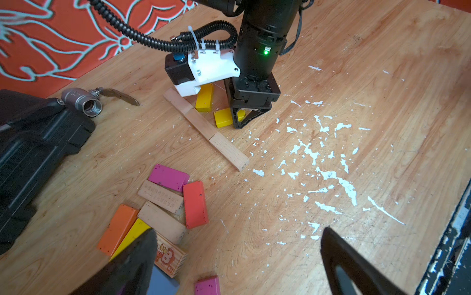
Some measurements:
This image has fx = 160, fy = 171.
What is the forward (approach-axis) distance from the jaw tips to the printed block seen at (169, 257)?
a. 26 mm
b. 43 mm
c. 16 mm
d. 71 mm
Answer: d
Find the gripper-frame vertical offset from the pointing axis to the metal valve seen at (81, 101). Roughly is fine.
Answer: 9 mm up
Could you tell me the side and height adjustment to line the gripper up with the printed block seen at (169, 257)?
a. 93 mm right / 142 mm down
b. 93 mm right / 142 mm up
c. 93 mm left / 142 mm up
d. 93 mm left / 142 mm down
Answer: d
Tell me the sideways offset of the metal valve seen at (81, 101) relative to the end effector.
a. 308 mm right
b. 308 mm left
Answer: b
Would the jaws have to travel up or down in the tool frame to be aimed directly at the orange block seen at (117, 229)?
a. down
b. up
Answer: a
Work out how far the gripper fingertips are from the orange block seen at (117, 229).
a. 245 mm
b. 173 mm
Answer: a
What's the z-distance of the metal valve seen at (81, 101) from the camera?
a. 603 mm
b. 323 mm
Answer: b
